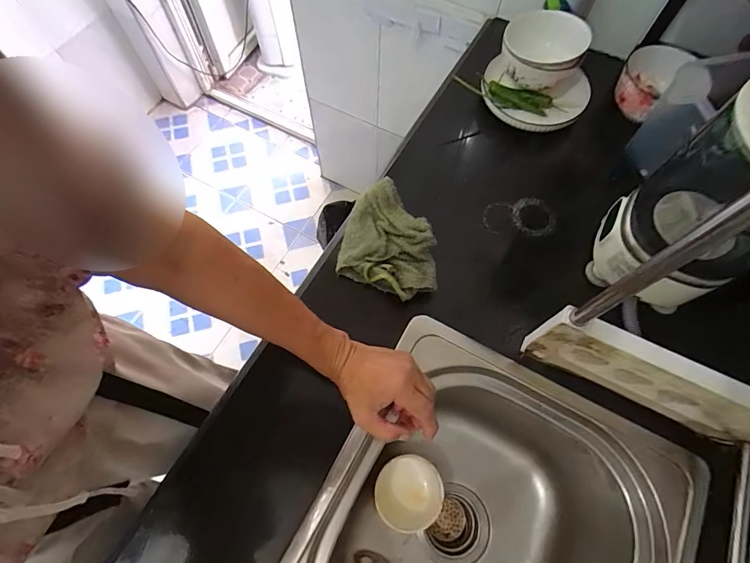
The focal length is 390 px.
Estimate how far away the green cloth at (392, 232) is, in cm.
51.6
